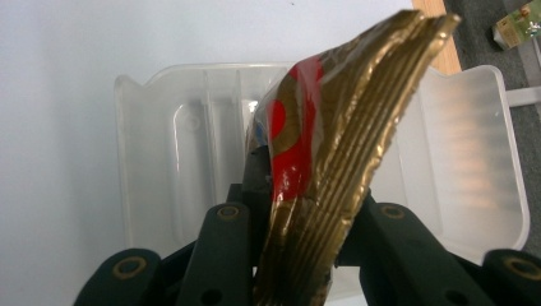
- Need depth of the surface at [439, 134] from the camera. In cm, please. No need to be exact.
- 23 cm
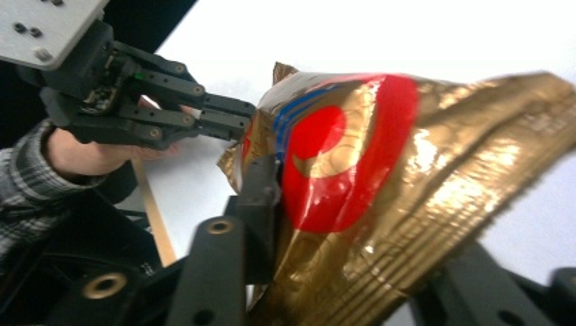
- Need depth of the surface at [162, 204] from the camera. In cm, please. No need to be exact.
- 26 cm
